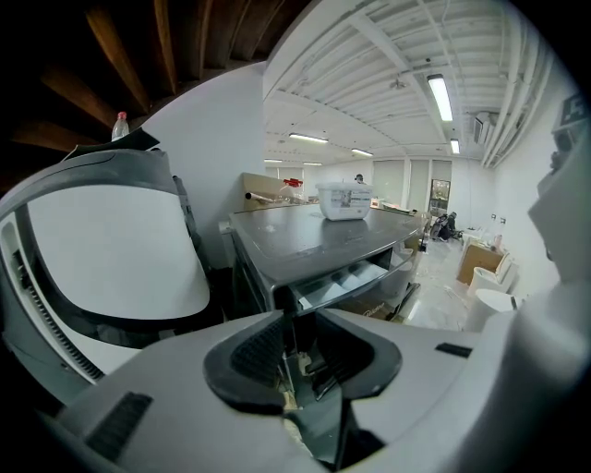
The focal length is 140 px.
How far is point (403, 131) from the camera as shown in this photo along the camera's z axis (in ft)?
8.036

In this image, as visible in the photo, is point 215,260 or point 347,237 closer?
point 347,237

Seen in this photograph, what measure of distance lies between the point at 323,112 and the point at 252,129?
205.6 cm

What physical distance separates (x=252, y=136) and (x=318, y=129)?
108.44 inches

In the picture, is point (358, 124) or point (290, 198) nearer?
point (290, 198)

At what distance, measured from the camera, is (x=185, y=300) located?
235 mm

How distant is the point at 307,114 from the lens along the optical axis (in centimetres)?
234.8

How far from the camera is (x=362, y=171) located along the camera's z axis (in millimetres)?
4418

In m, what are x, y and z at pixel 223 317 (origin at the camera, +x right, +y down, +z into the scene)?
(-0.237, 0.238, 0.371)

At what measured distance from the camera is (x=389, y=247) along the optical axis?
0.210 meters

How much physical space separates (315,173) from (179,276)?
205.04 inches

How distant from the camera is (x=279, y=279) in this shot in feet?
0.458

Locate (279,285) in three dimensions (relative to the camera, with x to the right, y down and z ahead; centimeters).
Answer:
(-2.0, 4.5, 13.5)

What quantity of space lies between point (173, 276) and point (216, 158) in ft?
4.418

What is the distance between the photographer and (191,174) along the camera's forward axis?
1021 millimetres

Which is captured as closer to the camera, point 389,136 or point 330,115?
point 330,115

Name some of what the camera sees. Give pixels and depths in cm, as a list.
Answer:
- drawer (349,281): 21.3 cm
- washer (323,235): 26.6 cm

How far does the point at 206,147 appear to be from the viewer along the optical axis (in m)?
1.014
